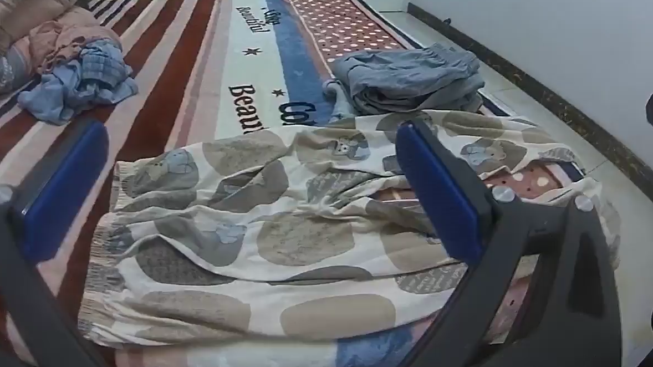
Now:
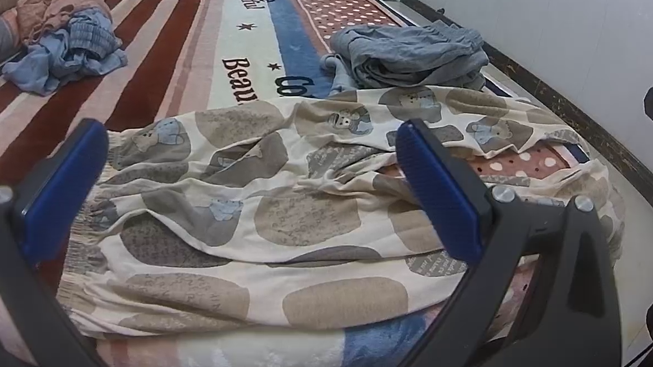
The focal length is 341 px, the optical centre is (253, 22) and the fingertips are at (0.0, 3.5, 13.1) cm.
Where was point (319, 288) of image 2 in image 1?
[314, 304]
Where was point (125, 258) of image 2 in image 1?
[141, 277]
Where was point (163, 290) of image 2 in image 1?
[174, 306]
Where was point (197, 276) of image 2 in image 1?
[204, 293]
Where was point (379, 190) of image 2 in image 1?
[372, 215]
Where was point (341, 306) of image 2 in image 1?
[334, 320]
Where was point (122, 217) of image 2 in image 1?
[137, 241]
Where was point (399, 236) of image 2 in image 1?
[389, 257]
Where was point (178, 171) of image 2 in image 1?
[187, 198]
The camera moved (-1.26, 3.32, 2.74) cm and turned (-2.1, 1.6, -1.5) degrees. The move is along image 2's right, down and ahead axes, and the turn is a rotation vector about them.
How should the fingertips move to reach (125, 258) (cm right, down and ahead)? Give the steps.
Match in image 1: (141, 277)
Lens distortion: too large to triangulate
Depth ≈ 24.1 cm
Right of the camera ≈ -11.7 cm
Down from the camera ≈ 21.6 cm
Offset = (right, down, depth) − fingertips = (-11.7, 21.6, 24.1) − (0.0, 3.5, 13.1) = (-11.7, 18.1, 11.0) cm
Is that point where the fingertips would close? no
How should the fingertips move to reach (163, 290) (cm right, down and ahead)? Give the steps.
Match in image 1: (174, 306)
Lens distortion: too large to triangulate
Depth ≈ 20.6 cm
Right of the camera ≈ -7.3 cm
Down from the camera ≈ 21.8 cm
Offset = (right, down, depth) − fingertips = (-7.3, 21.8, 20.6) − (0.0, 3.5, 13.1) = (-7.3, 18.3, 7.5) cm
Is that point where the fingertips would close? no
